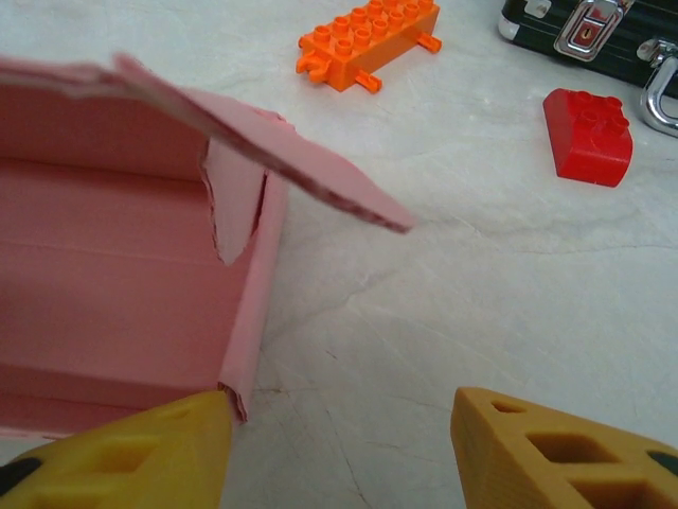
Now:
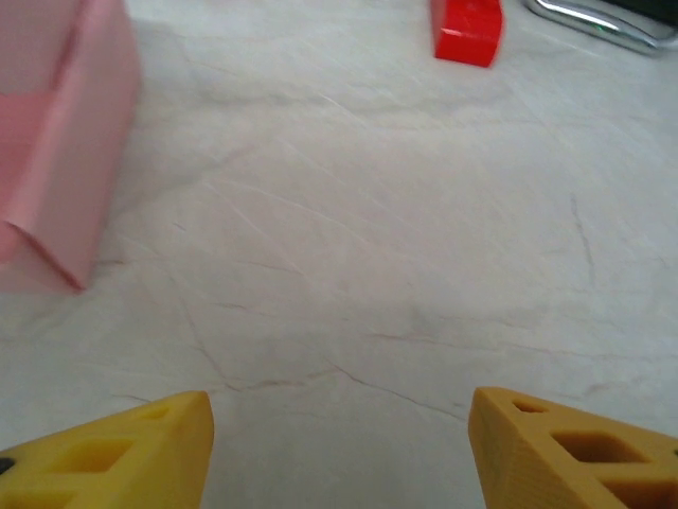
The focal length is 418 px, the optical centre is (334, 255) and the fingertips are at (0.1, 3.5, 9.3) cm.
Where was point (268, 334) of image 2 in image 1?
[424, 480]
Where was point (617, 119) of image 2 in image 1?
out of view
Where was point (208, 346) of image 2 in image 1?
[365, 490]
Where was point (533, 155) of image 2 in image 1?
[672, 283]
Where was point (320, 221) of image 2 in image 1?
[464, 352]
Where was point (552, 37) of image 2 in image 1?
[673, 153]
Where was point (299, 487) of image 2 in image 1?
out of view
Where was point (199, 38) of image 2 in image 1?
[336, 157]
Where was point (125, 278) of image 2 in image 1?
[284, 409]
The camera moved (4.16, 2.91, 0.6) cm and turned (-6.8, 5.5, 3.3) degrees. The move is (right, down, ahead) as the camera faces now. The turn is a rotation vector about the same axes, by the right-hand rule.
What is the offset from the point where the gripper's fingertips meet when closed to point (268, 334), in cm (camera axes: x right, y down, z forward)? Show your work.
In image 1: (424, 480)
Lens distortion: small
Without the rotation = (424, 480) rotated by (6.8, -5.5, -3.3) degrees = (390, 413)
Shift in x = 390 - 268 = 122 px
Pixels from centre = 390 - 334 = 56 px
Depth = (focal length × move right - pixels from centre × move ahead) / shift = (418 × 4.16 - 56 × 0.6) / 122 = (1738.88 - 33.6) / 122 = 1705.28 / 122 = 14.0 cm
Right of the camera = (x - centre x) × depth / focal length = (268 - 334) × 14.0 / 418 = -2.2 cm
Down from the camera = (y - centre y) × depth / focal length = (334 - 255) × 14.0 / 418 = 2.6 cm
Offset = (right, down, depth) - fingertips = (-2.2, 2.6, 14.0) - (0.1, 3.5, 9.3) = (-2.3, -0.9, 4.7) cm
Between the fingers? no
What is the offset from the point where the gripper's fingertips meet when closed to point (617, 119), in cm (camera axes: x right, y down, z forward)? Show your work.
In image 1: out of view, so can't triangulate
Depth ≈ 22.0 cm
Right of the camera ≈ 15.1 cm
Down from the camera ≈ -7.3 cm
Offset = (right, down, depth) - fingertips = (15.1, -7.3, 22.0) - (0.1, 3.5, 9.3) = (15.0, -10.8, 12.7) cm
Between the fingers? no
